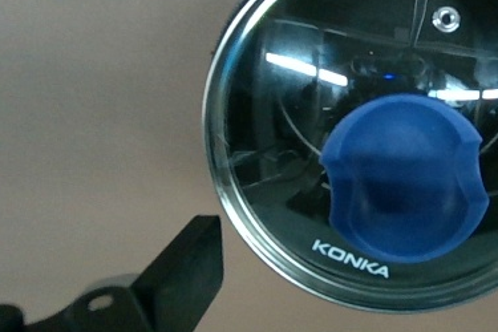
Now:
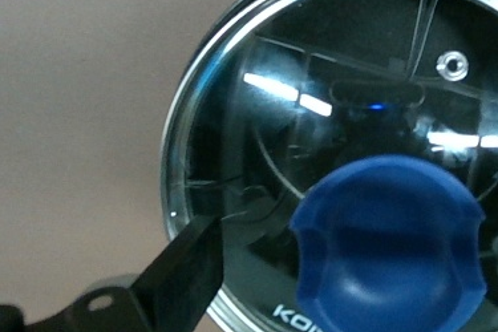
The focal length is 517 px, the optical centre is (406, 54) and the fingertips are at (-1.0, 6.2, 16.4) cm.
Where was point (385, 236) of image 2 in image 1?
[400, 165]
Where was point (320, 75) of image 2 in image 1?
[334, 47]
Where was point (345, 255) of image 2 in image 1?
[368, 183]
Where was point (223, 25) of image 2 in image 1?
[244, 5]
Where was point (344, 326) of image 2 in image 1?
[374, 242]
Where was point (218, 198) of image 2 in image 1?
[256, 166]
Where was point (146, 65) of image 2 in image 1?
[176, 53]
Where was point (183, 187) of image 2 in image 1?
[226, 158]
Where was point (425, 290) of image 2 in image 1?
[438, 206]
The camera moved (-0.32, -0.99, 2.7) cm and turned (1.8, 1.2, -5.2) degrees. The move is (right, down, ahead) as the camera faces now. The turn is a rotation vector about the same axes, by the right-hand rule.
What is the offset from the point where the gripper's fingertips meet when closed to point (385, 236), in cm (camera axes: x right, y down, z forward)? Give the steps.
Same point in image 1: (400, 165)
Lens distortion: small
With the camera's turn undone = (400, 165) rotated by (-1.8, -1.2, 5.2) degrees = (378, 181)
Disparity in y = 181 - 236 = -55 px
Pixels from centre = 181 - 54 = 127 px
Depth = (focal length * move down - pixels from centre * move ahead) / disparity = (517 * (-0.99) - 127 * 2.7) / (-55) = (-511.83 - 342.9) / (-55) = -854.73 / (-55) = 15.5 cm
Right of the camera = (x - centre x) * depth / focal length = (385 - 406) * 15.5 / 517 = -0.6 cm
Down from the camera = (y - centre y) * depth / focal length = (236 - 54) * 15.5 / 517 = 5.5 cm
Offset = (right, down, depth) - fingertips = (-0.6, 5.5, 15.5) - (-1.0, 6.2, 16.4) = (0.4, -0.7, -0.9) cm
Would the fingertips close on that exact spot? yes
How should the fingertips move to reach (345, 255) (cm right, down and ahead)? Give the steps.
Same point in image 1: (368, 183)
Lens distortion: small
With the camera's turn undone = (368, 183) rotated by (-1.8, -1.2, 5.2) degrees = (344, 196)
Disparity in y = 196 - 255 = -59 px
Pixels from centre = 196 - 54 = 142 px
Depth = (focal length * move down - pixels from centre * move ahead) / disparity = (517 * (-0.99) - 142 * 2.7) / (-59) = (-511.83 - 383.4) / (-59) = -895.23 / (-59) = 15.2 cm
Right of the camera = (x - centre x) * depth / focal length = (345 - 406) * 15.2 / 517 = -1.8 cm
Down from the camera = (y - centre y) * depth / focal length = (255 - 54) * 15.2 / 517 = 5.9 cm
Offset = (right, down, depth) - fingertips = (-1.8, 5.9, 15.2) - (-1.0, 6.2, 16.4) = (-0.8, -0.3, -1.2) cm
Would the fingertips close on that exact spot? yes
